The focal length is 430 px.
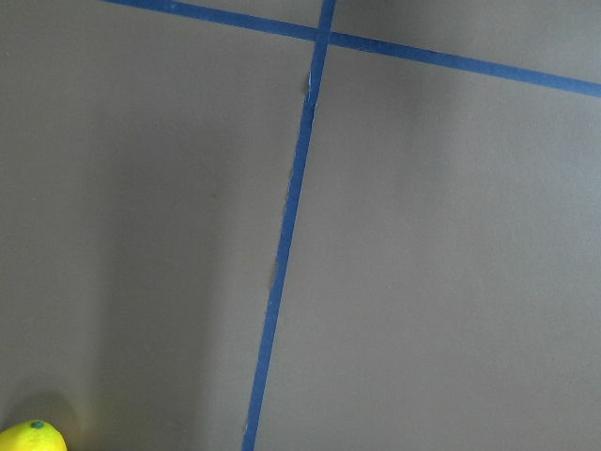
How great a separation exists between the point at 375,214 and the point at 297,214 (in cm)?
6.3

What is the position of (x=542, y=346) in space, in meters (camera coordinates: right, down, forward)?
(0.200, 0.102, 0.360)

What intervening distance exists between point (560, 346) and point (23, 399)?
1.456 ft

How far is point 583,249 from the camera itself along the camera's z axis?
0.356m

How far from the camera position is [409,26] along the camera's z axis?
1.119 ft

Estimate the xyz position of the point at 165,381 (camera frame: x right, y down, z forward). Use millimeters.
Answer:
(-111, 129, 353)

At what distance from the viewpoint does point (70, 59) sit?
33.6cm

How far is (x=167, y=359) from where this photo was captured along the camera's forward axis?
35.2 centimetres

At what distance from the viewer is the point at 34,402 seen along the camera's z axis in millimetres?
352

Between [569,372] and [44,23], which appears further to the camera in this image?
[569,372]

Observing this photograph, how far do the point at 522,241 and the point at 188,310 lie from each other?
0.910 ft

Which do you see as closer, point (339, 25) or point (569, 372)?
point (339, 25)

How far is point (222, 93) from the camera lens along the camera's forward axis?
340mm

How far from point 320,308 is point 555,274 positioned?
0.195 meters

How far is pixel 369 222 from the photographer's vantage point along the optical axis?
0.350 meters

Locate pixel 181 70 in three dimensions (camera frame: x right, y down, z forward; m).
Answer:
(-0.094, -0.119, 0.339)

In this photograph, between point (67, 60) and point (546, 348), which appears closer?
point (67, 60)

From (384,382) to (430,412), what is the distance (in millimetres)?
46

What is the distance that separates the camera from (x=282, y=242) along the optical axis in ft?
1.145

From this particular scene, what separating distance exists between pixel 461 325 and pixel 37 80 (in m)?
0.390

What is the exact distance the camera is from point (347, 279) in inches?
13.87
